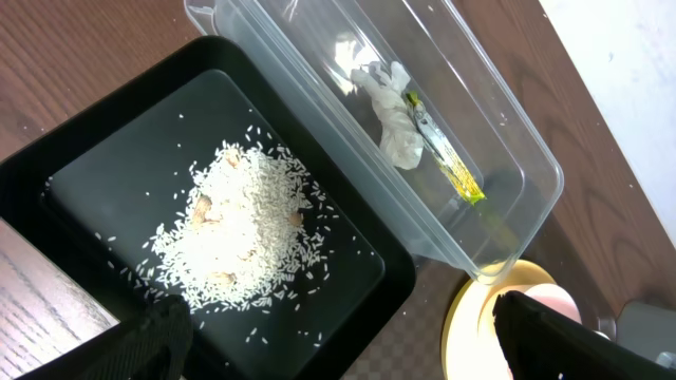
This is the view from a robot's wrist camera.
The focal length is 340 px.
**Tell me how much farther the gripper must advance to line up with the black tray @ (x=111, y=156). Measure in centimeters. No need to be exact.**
Something like 17 centimeters.

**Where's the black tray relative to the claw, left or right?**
I'd say left.

